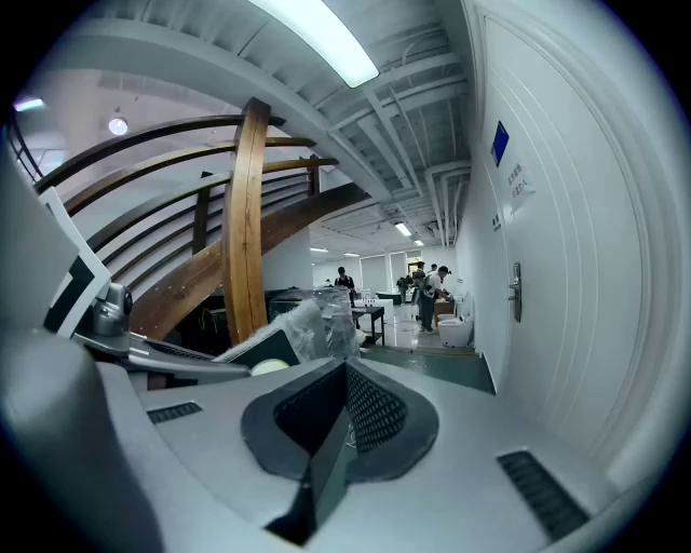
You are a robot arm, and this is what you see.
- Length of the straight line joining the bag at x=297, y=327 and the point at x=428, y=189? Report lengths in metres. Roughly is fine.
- 2.6 m
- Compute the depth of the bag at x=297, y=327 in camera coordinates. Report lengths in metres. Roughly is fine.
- 0.2 m
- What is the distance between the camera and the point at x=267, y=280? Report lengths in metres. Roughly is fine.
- 2.2 m
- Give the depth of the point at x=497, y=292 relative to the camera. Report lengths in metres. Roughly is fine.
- 1.1 m
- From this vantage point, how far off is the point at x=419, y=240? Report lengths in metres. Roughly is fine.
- 4.1 m
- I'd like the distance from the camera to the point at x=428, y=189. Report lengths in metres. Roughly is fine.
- 2.1 m
